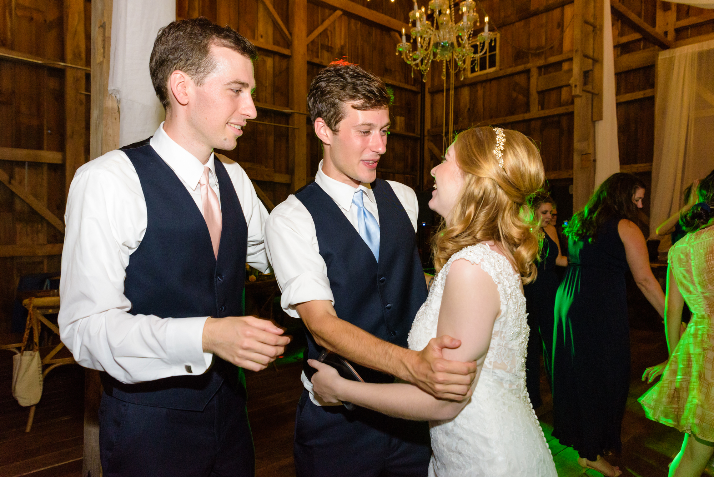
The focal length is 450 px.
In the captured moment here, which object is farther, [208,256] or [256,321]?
[208,256]

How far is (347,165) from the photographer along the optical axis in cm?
150

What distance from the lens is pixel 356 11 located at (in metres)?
7.86

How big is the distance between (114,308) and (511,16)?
8.56 m

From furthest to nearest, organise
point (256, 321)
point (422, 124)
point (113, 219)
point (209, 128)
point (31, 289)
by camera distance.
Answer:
1. point (422, 124)
2. point (31, 289)
3. point (209, 128)
4. point (113, 219)
5. point (256, 321)

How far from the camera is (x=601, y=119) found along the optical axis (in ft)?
16.7

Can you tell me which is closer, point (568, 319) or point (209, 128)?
point (209, 128)

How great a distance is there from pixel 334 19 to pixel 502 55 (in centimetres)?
307

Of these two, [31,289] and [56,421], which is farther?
[31,289]

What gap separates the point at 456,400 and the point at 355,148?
0.86m

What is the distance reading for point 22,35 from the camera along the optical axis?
504cm

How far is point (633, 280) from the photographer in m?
6.70

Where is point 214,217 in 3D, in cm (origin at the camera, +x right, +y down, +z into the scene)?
(-41, -6, 130)

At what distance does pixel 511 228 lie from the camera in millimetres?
1282

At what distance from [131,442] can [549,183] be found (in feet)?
24.2

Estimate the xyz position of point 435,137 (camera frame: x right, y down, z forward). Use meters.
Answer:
(1.60, -2.05, 9.10)

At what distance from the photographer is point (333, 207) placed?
1440 mm

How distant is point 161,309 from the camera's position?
1150 mm

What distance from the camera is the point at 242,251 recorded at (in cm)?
137

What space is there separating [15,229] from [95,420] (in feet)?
14.4

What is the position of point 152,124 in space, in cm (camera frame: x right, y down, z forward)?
(-72, -40, 157)

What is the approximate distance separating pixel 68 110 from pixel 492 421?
5.88m

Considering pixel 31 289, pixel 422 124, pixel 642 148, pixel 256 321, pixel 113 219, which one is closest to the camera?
pixel 256 321
